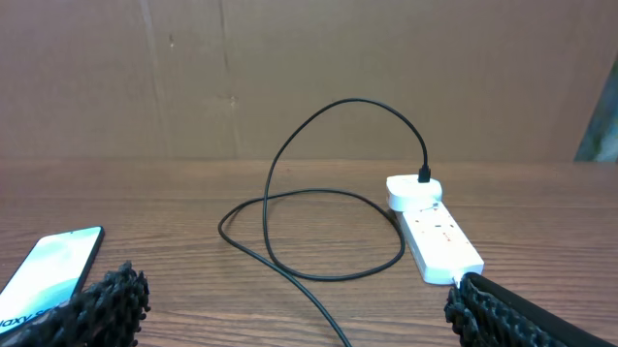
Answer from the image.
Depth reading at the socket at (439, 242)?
35.9cm

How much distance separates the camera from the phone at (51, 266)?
35.6cm

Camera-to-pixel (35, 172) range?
61.4cm

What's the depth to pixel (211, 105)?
61.3cm

